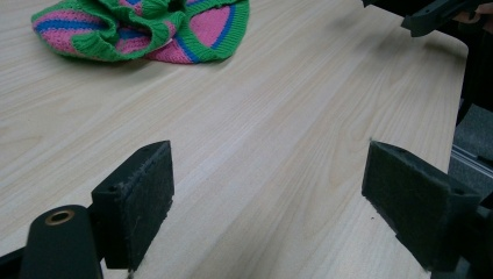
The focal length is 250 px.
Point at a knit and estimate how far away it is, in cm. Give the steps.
Location: (174, 31)
Endpoints: (35, 31), (244, 31)
Size in pixels = 244 - 35 = 209 px
Real size ≈ 18.8 cm
Depth = focal length · real size / size in pixels = 250 · 18.8 / 209 = 22.5 cm
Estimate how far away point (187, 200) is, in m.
0.151
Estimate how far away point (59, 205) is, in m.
0.138
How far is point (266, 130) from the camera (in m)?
0.196
